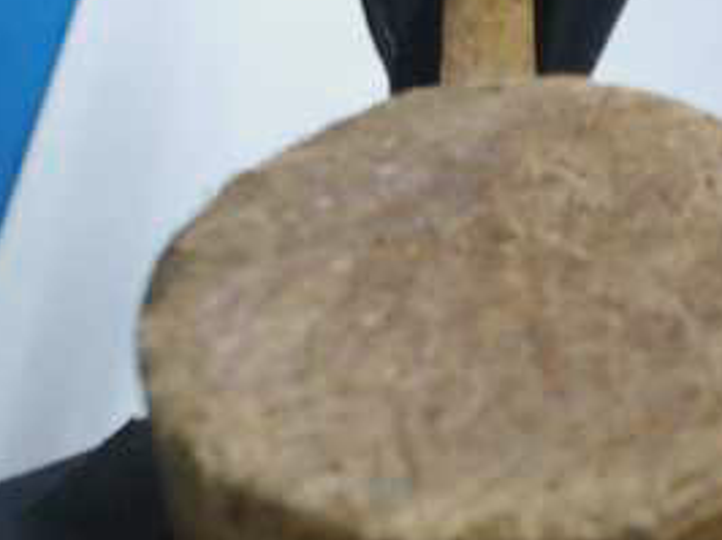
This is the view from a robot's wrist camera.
The distance between the lens and the spot at pixel (39, 47) is 53 centimeters.
The distance between the lens and the spot at pixel (324, 14) is 51 centimeters.
The distance between the lens and the spot at pixel (17, 465) is 13 centimeters.
The distance between the lens and the spot at pixel (403, 443) is 9 centimeters.
The distance between the lens and the spot at pixel (677, 85) is 46 centimeters.
The distance between the lens and the spot at pixel (443, 457) is 8 centimeters.
From the lens, the spot at pixel (625, 522) is about 8 centimeters away.
